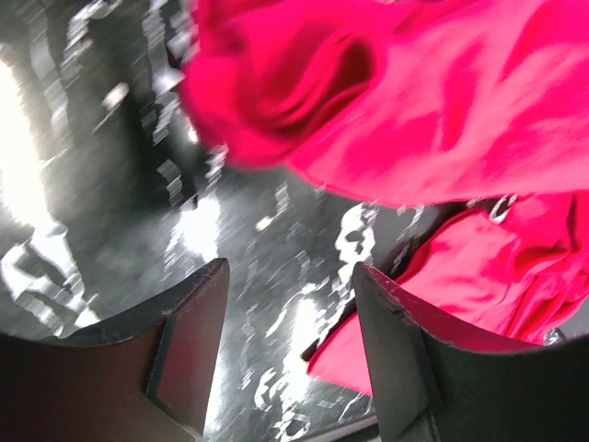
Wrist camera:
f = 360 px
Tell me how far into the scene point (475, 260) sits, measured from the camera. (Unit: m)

0.276 m

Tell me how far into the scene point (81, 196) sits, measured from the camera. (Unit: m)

0.151 m

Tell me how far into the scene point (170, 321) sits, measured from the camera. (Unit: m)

0.083 m

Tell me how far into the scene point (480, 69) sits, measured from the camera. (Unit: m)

0.161 m

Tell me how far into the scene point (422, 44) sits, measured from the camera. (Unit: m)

0.147 m

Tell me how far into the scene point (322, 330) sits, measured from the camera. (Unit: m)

0.247 m

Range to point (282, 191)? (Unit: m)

0.189 m

